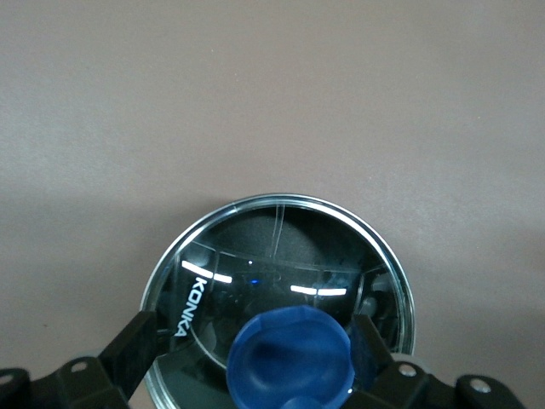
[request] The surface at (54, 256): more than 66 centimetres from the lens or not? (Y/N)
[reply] N
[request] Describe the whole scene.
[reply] A round glass lid with a shiny rim and the word KONKA on it lies on a plain beige-grey surface. A blue rounded piece is in front of its middle, and black gripper parts reach in from the bottom of the photo. Bright lights are reflected in the glass.
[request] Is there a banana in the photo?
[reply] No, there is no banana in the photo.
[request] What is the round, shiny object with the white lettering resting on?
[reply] It is resting on a plain, smooth beige-grey surface.
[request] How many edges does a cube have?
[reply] 12 edges
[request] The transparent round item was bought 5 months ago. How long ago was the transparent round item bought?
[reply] 5 months ago
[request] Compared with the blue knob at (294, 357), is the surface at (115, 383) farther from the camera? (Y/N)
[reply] N
